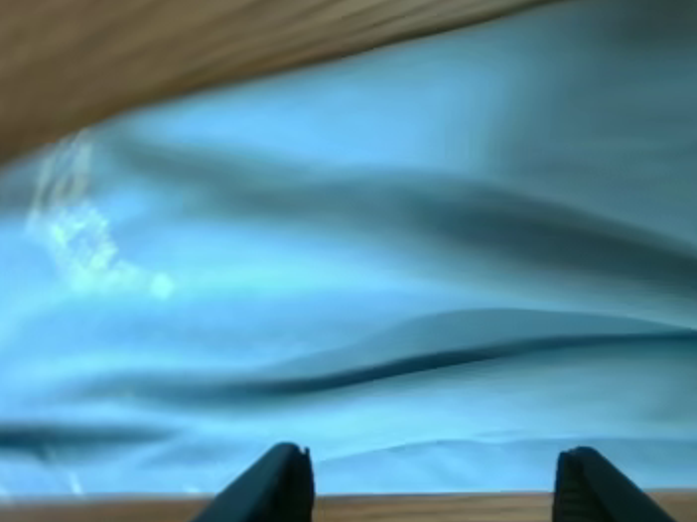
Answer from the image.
- Gripper-to-blue cloth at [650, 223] alignment offset, please.
[A] left: 0.055 metres and up: 0.008 metres [B] right: 0.055 metres and up: 0.008 metres
- B
- How far in front of the tool tip does the blue cloth sit along the tool axis, ignoring sideways offset?
[A] 0.078 metres [B] 0.328 metres [C] 0.160 metres
- A
